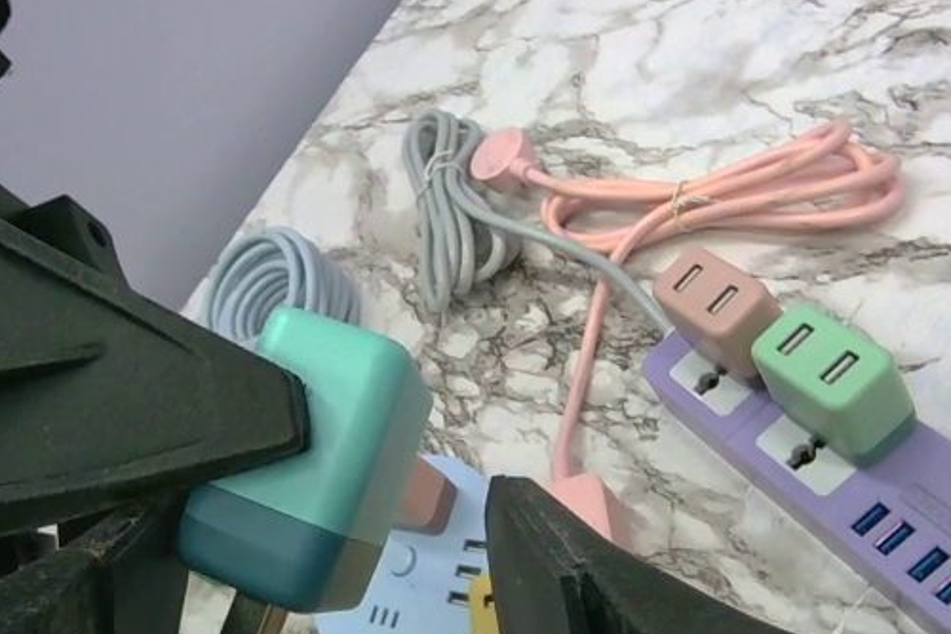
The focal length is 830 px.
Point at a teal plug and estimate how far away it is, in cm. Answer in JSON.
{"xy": [286, 524], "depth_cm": 12.4}
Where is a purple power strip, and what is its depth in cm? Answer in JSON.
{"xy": [946, 534], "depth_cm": 25.7}
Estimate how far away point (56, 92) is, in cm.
61.5
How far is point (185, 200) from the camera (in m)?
0.70
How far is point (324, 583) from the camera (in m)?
0.12
